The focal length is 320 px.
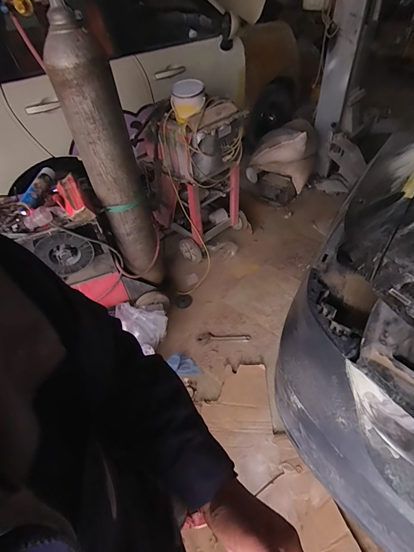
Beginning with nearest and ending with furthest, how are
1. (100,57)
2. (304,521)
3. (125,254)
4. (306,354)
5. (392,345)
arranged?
1. (392,345)
2. (306,354)
3. (100,57)
4. (304,521)
5. (125,254)

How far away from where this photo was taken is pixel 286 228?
2.426m

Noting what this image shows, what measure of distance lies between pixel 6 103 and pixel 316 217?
2.160 metres

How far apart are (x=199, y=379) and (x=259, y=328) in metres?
0.445

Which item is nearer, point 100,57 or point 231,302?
point 100,57

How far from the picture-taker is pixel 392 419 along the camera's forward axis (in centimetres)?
62.4

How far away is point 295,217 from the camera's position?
248.8 centimetres

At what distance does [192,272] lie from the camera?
7.086 ft

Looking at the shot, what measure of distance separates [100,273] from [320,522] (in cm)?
142.6

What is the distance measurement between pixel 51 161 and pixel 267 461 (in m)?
2.049

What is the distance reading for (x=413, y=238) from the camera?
53.6cm

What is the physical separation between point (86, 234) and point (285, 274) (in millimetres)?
1230

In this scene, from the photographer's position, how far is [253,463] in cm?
135.8

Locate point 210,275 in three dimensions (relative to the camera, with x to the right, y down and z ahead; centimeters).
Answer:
(2.2, -0.3, 208.3)

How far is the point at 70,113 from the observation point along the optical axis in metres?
1.168

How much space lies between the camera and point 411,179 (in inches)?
24.97

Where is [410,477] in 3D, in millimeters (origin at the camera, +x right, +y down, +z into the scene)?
(392, 388, 637)

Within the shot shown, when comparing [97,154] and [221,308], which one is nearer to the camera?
[97,154]

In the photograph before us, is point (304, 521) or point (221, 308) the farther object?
point (221, 308)

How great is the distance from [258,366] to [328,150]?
1.687m

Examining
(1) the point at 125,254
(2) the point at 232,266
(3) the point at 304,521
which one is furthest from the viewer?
(2) the point at 232,266

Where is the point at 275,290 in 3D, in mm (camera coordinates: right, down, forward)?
(416, 87, 1983)

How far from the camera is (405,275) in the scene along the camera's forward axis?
0.507 metres
